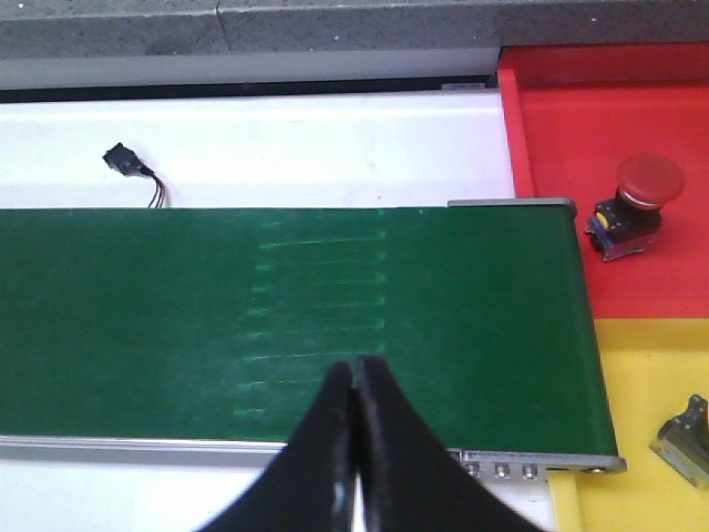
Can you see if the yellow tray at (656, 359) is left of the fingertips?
nope
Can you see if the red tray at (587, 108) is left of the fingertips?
nope
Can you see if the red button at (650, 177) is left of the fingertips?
nope
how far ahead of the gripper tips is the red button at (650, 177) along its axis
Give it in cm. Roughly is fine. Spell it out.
twenty-two centimetres
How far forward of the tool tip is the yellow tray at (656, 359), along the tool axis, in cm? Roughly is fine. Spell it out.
twenty centimetres
